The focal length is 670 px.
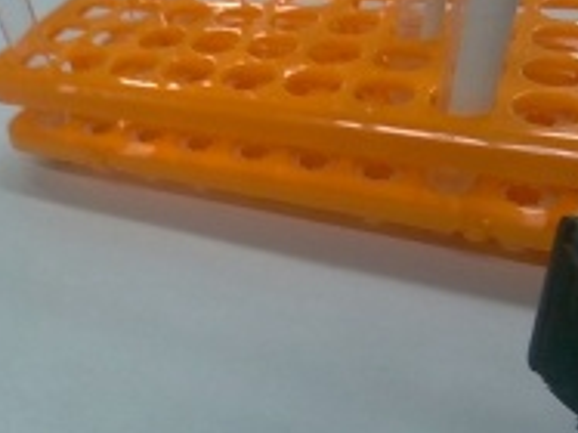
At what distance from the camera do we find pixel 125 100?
23.0 centimetres

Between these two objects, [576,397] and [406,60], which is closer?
[576,397]

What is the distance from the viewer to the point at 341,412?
0.598 ft

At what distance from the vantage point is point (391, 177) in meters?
0.223

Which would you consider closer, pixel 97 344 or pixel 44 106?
pixel 97 344

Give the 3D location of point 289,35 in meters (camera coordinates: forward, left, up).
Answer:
(0.249, 0.001, 0.065)

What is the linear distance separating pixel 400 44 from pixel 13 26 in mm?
140

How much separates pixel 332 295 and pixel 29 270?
10.6 centimetres

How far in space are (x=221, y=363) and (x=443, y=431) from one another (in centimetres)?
6.2

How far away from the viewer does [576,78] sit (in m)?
0.225

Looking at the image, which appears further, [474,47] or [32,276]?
[32,276]

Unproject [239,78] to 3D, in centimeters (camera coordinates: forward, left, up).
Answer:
(23.4, 1.8, 4.7)

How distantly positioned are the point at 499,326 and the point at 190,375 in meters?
0.089

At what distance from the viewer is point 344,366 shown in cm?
19.4

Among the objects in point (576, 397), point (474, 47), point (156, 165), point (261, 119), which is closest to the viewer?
point (576, 397)

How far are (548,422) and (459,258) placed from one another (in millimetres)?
61

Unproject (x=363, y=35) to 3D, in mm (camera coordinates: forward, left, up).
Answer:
(247, -24, 63)

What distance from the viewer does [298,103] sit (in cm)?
21.4

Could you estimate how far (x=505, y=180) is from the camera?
202 mm

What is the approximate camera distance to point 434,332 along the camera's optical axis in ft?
0.668

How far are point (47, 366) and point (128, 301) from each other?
1.35 inches

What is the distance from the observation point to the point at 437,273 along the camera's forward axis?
0.222 m

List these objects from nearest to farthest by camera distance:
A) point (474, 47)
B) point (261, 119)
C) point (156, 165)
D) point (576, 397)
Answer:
point (576, 397), point (474, 47), point (261, 119), point (156, 165)
